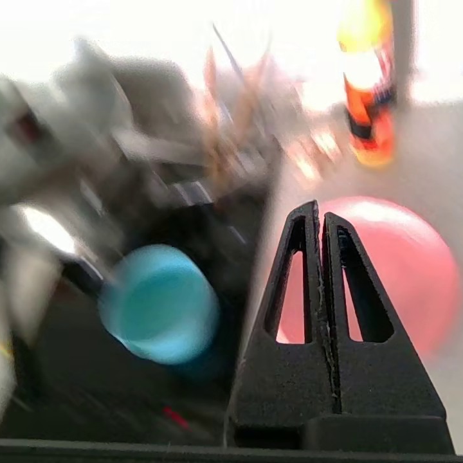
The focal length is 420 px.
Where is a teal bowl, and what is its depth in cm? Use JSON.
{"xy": [159, 304], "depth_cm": 48.7}
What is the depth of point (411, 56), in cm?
54.2
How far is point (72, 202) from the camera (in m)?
0.51
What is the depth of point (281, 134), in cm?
59.3
